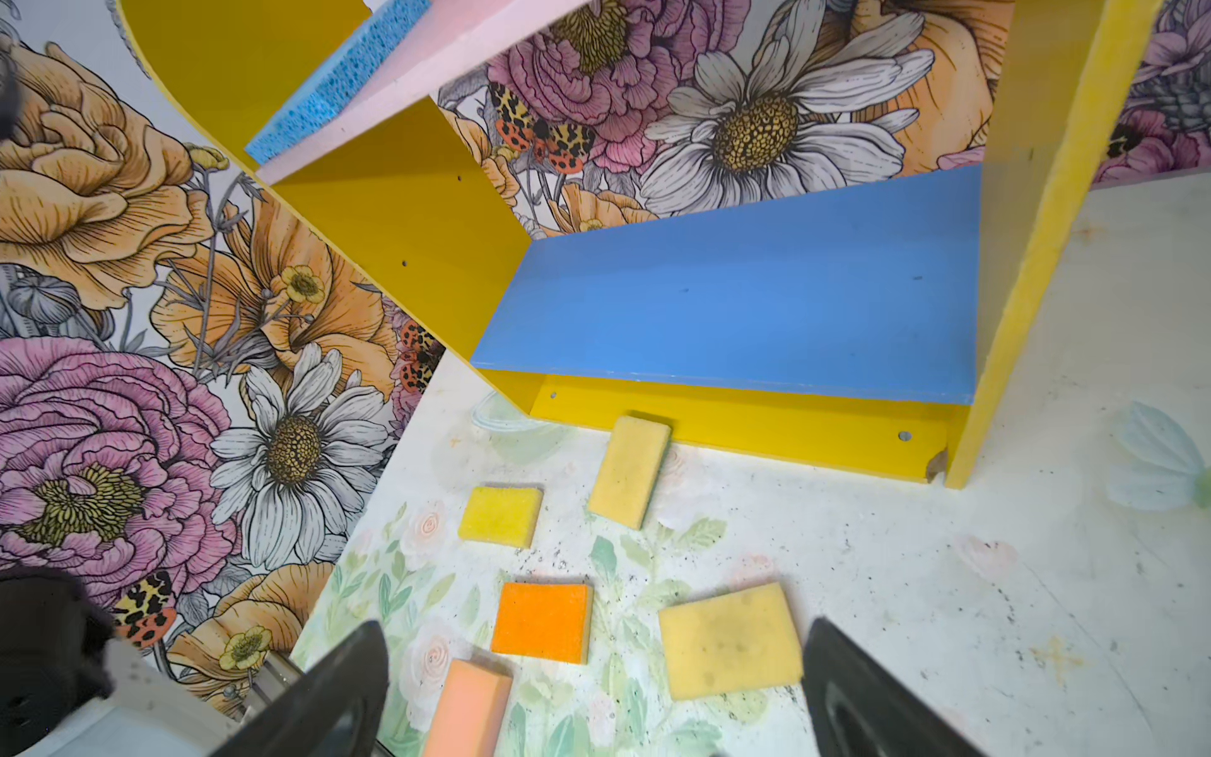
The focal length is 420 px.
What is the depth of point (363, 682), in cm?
8.0
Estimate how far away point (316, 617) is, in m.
0.66
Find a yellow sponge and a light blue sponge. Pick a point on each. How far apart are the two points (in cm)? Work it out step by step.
Yellow sponge: at (628, 471), depth ≈ 49.0 cm
Light blue sponge: at (330, 88), depth ≈ 25.8 cm
Difference in the image plane ≈ 32.5 cm
Depth difference = 49.0 - 25.8 = 23.2 cm
Straight-line distance = √(difference in the image plane² + depth difference²) = √(32.5² + 23.2²) = 39.9 cm
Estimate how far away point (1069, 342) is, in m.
0.37
